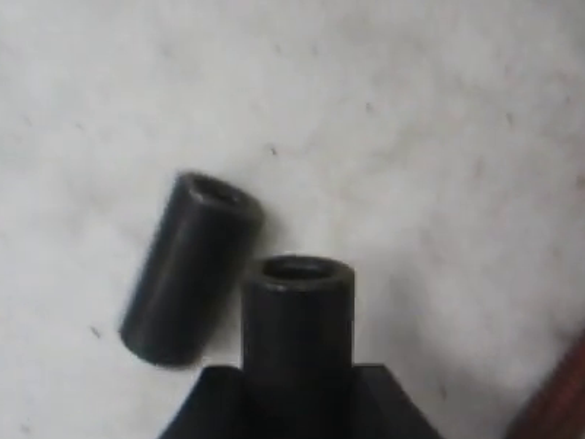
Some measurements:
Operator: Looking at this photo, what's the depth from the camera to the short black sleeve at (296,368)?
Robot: Around 4.2 in
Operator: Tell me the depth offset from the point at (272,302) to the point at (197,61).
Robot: Around 1.5 in
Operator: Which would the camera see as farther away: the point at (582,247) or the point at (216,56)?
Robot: The point at (216,56)
